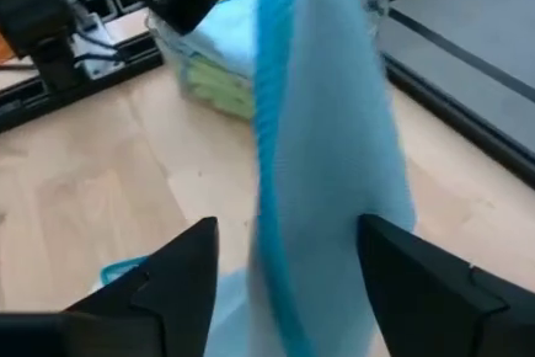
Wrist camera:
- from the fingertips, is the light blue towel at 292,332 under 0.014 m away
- no
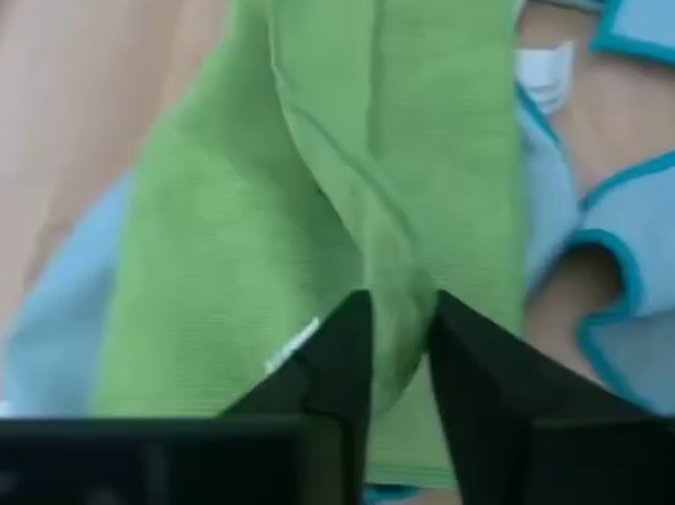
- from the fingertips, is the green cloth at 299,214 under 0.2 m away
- yes
